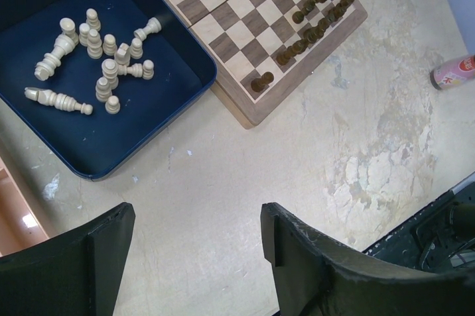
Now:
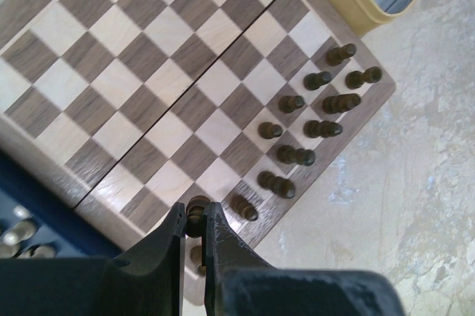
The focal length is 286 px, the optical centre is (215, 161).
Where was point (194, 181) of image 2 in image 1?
[255, 37]
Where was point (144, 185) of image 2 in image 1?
[224, 31]
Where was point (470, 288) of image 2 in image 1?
[424, 168]
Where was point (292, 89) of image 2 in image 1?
out of view
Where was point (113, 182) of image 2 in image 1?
[205, 24]
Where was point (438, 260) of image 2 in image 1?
[402, 143]
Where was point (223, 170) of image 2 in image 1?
[272, 35]
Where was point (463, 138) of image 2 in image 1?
[407, 65]
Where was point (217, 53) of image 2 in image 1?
out of view
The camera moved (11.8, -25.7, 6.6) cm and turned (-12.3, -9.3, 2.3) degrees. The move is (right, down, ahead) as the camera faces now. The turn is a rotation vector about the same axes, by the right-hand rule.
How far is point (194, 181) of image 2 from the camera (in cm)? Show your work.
Same point in image 1: (255, 37)
Lens distortion: small
Without the rotation = (255, 37) rotated by (12.3, 9.3, -2.3) degrees = (306, -55)
Parallax in y = -55 - 181 = -236 px
Pixels from centre = -55 - 161 = -216 px
Depth = (focal length * move down - pixels from centre * move ahead) / parallax = (286 * (-25.7) - (-216) * 6.6) / (-236) = (-7350.2 - (-1425.6)) / (-236) = -5924.6 / (-236) = 25.1 cm
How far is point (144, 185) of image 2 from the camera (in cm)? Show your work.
Same point in image 1: (224, 31)
Lens distortion: small
Without the rotation = (224, 31) rotated by (12.3, 9.3, -2.3) degrees = (268, -57)
Parallax in y = -57 - 185 = -242 px
Pixels from centre = -57 - 161 = -218 px
Depth = (focal length * move down - pixels from centre * move ahead) / parallax = (286 * (-25.7) - (-218) * 6.6) / (-242) = (-7350.2 - (-1438.8)) / (-242) = -5911.4 / (-242) = 24.4 cm
